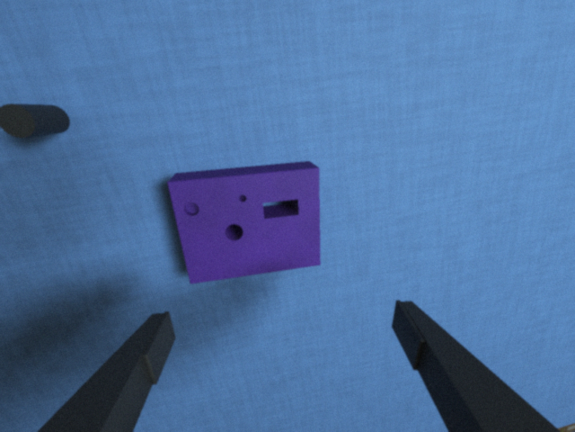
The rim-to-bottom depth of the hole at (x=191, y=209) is 0.005 metres.
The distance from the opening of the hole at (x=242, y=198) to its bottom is 0.005 metres.
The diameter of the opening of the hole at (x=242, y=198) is 0.005 metres.
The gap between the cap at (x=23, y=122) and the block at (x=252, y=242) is 0.064 metres.
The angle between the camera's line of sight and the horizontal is 67°.
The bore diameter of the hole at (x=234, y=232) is 0.012 metres.
